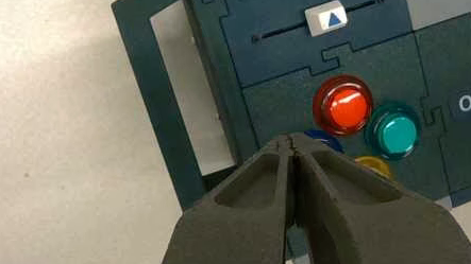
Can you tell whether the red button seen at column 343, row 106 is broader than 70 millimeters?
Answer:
nope
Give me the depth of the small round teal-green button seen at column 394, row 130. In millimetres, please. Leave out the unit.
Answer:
243
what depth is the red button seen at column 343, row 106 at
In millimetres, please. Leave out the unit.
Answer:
236
